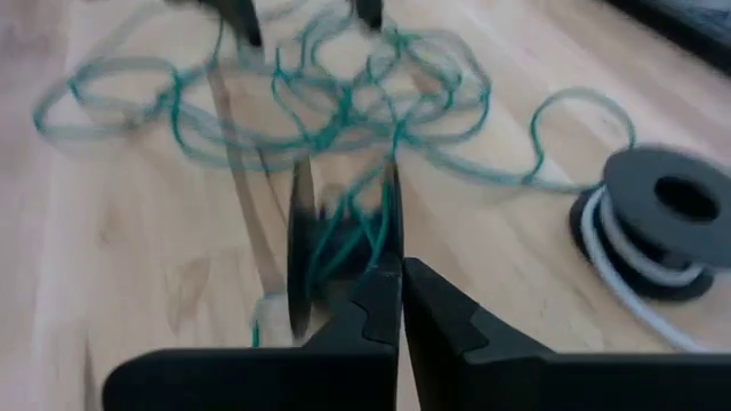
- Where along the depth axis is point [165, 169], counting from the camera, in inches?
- The camera is 7.9 inches from point [165, 169].
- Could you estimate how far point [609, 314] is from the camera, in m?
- The camera is 0.160 meters from point [609, 314].
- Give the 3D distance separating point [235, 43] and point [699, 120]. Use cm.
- Looks like 33.1 centimeters.
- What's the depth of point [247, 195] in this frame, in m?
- It's about 0.193 meters away.
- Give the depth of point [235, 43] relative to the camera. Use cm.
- It's about 28.1 centimeters away.
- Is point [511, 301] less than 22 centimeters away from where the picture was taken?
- yes
